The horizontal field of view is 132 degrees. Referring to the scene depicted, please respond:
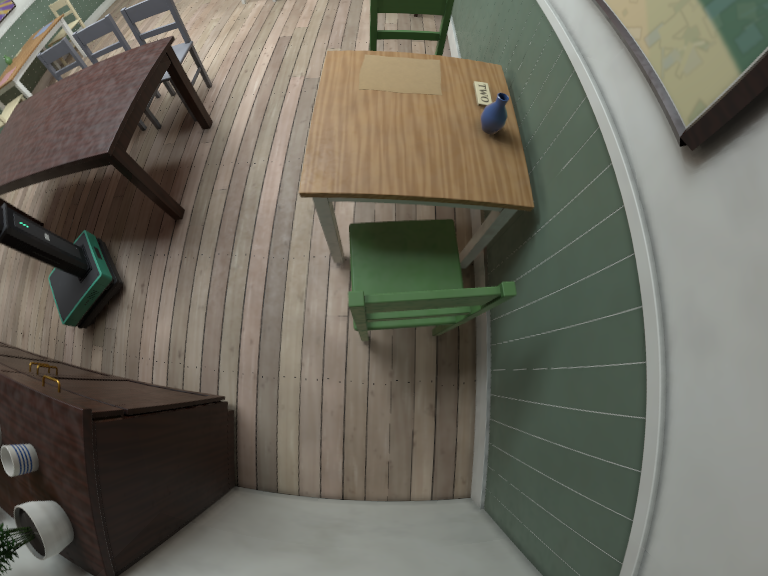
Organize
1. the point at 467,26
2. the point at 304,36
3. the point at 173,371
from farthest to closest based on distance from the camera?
1. the point at 304,36
2. the point at 467,26
3. the point at 173,371

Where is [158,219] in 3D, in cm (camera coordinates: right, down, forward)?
(-137.6, -41.8, 167.5)

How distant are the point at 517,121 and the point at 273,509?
1894 mm

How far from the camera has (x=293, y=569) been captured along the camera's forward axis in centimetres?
73.3

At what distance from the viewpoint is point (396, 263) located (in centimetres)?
117.3

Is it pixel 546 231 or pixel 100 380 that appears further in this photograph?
pixel 100 380

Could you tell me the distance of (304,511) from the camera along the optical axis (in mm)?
1190

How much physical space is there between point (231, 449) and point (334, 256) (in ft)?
3.54

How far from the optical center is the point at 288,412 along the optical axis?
4.799 feet

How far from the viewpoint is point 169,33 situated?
218.0cm

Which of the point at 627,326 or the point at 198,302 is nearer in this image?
the point at 627,326

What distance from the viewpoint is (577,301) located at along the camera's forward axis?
763 millimetres

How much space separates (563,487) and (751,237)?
0.75 m

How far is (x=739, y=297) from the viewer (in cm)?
28.3

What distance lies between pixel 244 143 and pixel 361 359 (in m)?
1.48

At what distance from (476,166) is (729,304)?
80.9cm

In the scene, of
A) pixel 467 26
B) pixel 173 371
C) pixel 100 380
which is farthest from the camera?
pixel 467 26

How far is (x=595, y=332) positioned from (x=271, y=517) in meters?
1.34

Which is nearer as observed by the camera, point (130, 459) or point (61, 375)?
point (130, 459)

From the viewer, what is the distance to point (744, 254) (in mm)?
273

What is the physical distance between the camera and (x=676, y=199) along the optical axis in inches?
16.32

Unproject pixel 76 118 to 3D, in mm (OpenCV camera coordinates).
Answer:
(-1557, -858, 1003)

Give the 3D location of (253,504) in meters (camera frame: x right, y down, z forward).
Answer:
(-0.580, 0.962, 1.179)
